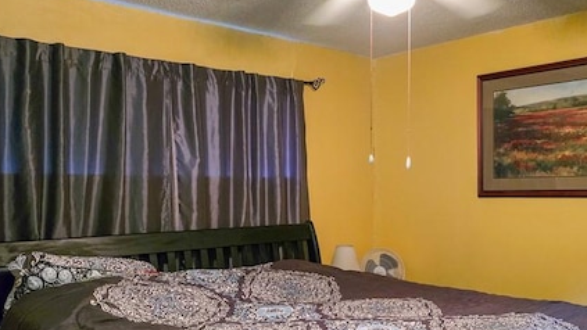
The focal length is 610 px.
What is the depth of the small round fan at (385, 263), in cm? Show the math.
Edges: (363, 259), (403, 267)
Physical size ≈ 27.3 cm
Size in pixels = √((403 − 363)² + (267 − 259)²) = 41 px
Depth = focal length × physical size / size in pixels = 610 × 27.3 / 41 = 406.2 cm
